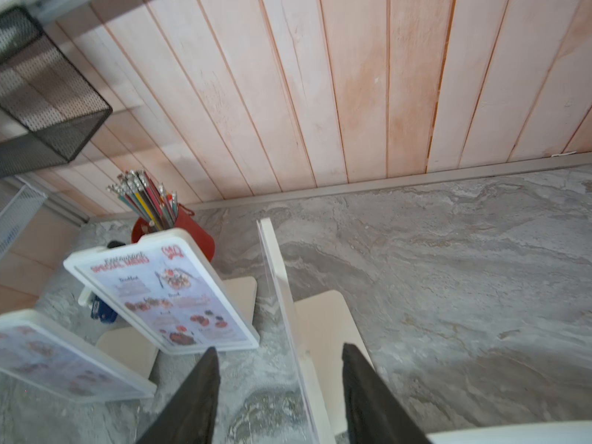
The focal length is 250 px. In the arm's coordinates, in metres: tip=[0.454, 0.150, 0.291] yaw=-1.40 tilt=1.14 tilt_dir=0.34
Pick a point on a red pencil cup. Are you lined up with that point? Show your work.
Red pencil cup: pixel (209, 245)
Where the gripper would land if lowered straight down: (361, 401)
Error right in the picture ≈ -0.245 m
Error up in the picture ≈ 0.236 m
Picture right, in the arm's axes = (cos(yaw), sin(yaw)) = (cos(-1.40), sin(-1.40)) = (0.170, -0.985)
Picture up, in the arm's axes = (-sin(yaw), cos(yaw)) = (0.985, 0.170)
Move = error right × picture right + error up × picture up = -0.245 × (0.170, -0.985) + 0.236 × (0.985, 0.170) = (0.191, 0.281) m
Target = tip + move = (0.454, 0.150) + (0.191, 0.281) = (0.645, 0.431) m
Distance to move = √(0.191² + 0.281²) = 0.340 m
Lined up (within 0.02 m)? 0.340 ≥ 0.02, so no
